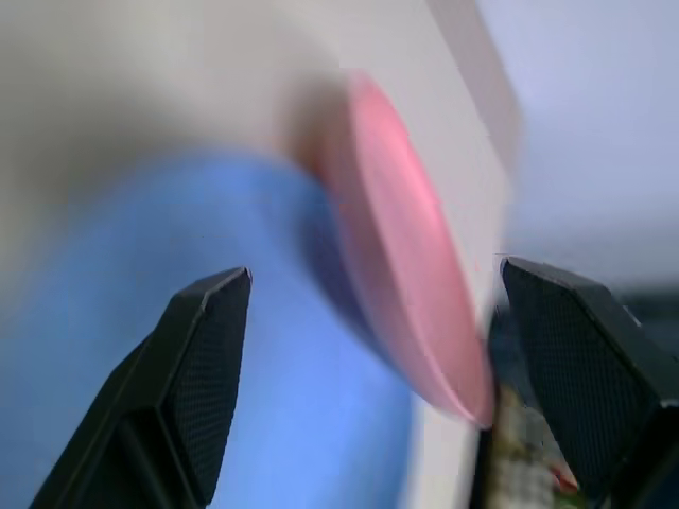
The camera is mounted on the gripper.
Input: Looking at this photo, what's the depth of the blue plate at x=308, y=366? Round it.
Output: 21 cm
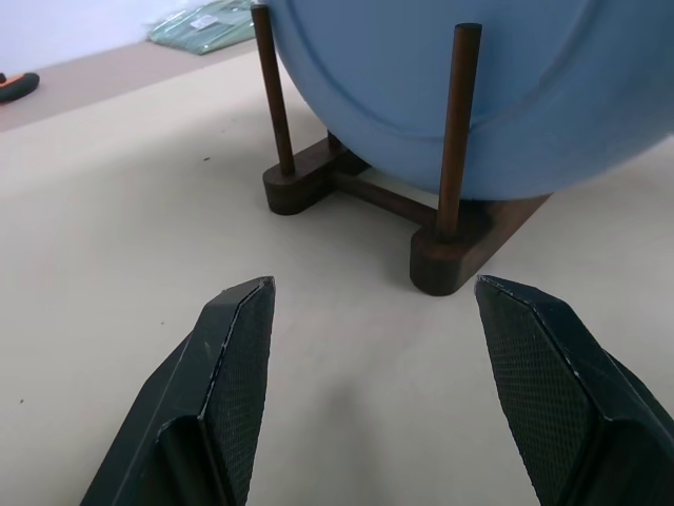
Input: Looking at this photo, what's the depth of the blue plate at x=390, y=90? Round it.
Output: 15 cm
